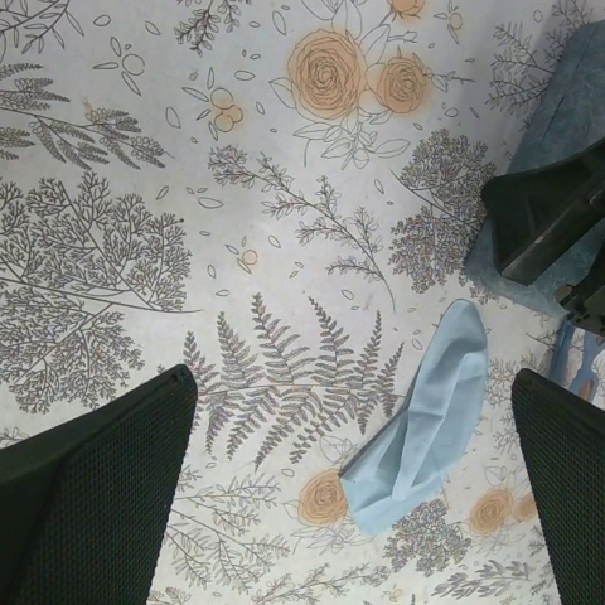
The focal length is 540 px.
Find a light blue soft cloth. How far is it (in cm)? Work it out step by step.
Location: (425, 416)
Endpoints: (359, 527), (485, 335)
Span in the image = √((485 - 359)² + (527 - 335)²) = 230 px
Real span ≈ 14.9 cm
Distance = focal length · real span / span in the image = 540 · 14.9 / 230 = 35.0 cm
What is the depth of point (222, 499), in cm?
29.6
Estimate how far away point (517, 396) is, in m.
0.147
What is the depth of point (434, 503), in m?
0.377
